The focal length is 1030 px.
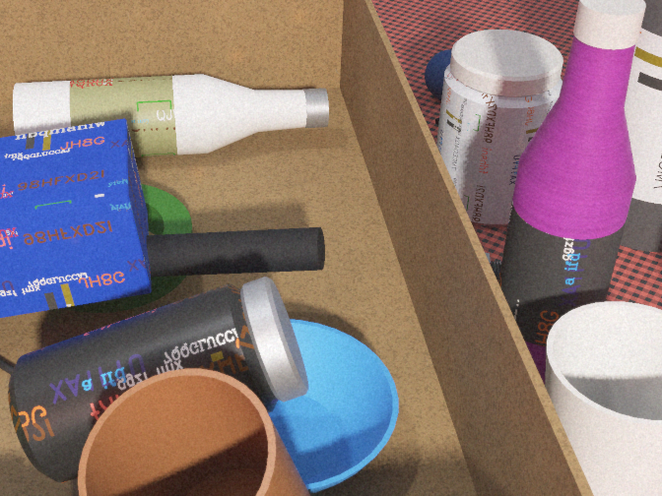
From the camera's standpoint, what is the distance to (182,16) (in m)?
0.819

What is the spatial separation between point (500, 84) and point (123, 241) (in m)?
0.265

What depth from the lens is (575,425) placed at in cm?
47.5

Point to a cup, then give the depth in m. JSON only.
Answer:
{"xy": [633, 382], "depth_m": 0.534}

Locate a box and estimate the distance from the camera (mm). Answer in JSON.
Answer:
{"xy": [21, 224], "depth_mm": 538}

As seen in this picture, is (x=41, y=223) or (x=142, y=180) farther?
(x=142, y=180)

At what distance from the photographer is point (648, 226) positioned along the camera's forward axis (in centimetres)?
70.1

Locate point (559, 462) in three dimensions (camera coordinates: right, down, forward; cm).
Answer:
(9.1, 8.5, 41.1)

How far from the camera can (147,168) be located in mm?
770

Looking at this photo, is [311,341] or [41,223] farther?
[311,341]

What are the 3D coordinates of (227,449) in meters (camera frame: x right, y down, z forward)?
(-0.048, 0.093, 0.472)

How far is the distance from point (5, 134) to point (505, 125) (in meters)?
0.394

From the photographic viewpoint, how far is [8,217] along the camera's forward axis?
21.01 inches

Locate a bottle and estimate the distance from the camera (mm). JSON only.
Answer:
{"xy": [167, 110], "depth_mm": 745}

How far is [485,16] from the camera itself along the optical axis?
101.1 centimetres

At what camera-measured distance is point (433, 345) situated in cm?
60.6

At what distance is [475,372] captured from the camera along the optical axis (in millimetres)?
522

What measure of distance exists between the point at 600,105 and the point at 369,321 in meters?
0.212

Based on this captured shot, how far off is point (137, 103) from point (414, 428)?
12.86 inches

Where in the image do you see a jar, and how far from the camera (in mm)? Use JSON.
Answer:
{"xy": [145, 348], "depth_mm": 470}
